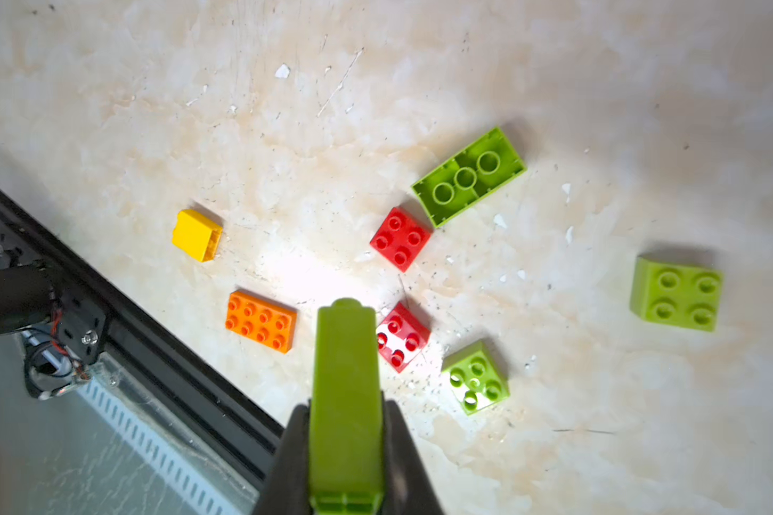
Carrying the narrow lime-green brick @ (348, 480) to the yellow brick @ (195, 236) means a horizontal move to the left in the frame.
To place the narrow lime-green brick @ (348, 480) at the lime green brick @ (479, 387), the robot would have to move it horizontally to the right in the image.
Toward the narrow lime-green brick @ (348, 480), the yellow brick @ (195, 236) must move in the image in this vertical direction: down.
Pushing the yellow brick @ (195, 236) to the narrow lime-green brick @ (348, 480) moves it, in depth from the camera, closer
